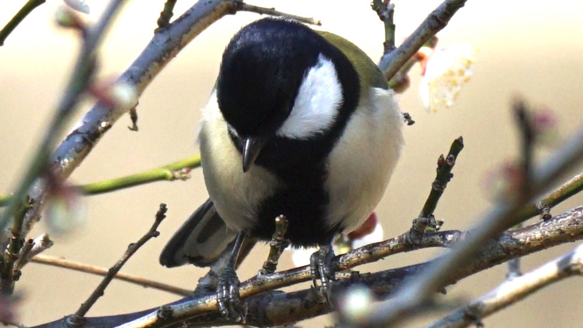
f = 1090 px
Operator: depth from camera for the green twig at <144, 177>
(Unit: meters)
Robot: 0.235 meters
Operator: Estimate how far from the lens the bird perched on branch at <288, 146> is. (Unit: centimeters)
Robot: 23.8 centimeters
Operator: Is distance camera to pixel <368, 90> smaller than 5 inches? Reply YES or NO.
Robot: NO
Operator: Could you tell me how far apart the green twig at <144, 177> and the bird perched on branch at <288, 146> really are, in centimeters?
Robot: 3.2 centimeters
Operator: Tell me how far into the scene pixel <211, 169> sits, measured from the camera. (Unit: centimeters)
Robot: 25.6 centimeters
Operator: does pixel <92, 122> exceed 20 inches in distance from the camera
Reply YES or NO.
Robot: NO
